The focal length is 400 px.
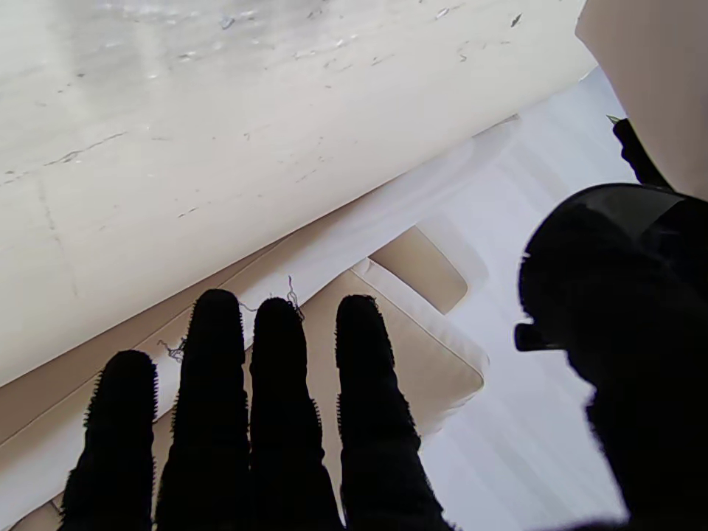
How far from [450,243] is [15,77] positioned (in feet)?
1.77

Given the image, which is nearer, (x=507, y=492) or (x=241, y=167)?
(x=241, y=167)

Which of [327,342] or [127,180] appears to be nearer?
[127,180]

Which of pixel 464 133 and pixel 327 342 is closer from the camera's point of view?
pixel 327 342

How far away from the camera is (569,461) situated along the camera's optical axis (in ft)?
1.70

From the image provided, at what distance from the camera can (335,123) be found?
304mm

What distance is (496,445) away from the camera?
20.07 inches

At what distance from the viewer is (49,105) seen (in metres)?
0.14

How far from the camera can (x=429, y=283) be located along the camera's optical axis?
56.0 cm

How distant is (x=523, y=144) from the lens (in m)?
0.70

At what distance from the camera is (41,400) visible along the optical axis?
14.57 inches

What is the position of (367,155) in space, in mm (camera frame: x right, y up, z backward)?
(13, 114, -422)

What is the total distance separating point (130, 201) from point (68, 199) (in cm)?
3.8

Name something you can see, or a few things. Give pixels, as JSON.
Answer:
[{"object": "pouch", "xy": [706, 88]}, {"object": "dark lens", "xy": [625, 221]}]

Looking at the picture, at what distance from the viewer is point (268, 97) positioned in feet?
0.73

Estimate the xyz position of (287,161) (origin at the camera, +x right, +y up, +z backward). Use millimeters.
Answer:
(-53, 81, -311)

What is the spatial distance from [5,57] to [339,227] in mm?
430

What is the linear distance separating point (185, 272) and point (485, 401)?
397 mm
